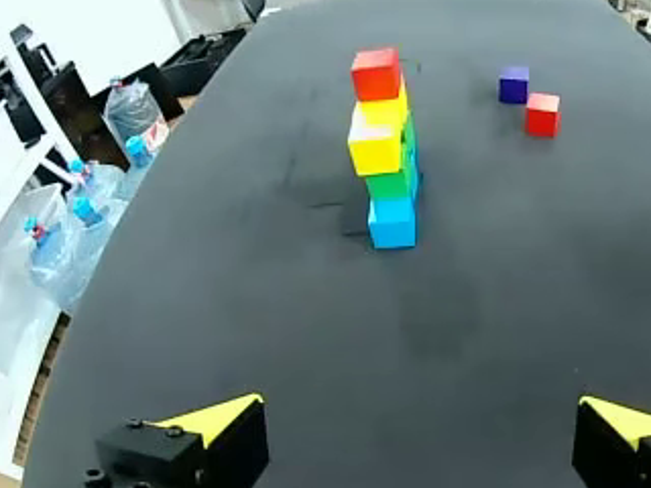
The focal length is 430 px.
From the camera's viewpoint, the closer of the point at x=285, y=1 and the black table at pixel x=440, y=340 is the black table at pixel x=440, y=340.
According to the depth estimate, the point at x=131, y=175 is 137.1 cm from the camera.
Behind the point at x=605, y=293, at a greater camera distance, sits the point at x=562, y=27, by 26.2 cm.
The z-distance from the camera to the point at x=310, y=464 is 23.9 cm.
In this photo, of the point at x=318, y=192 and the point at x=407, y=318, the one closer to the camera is the point at x=407, y=318.
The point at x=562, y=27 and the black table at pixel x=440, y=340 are 53.3 cm apart.
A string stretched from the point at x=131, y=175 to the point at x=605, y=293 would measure 144.9 cm.
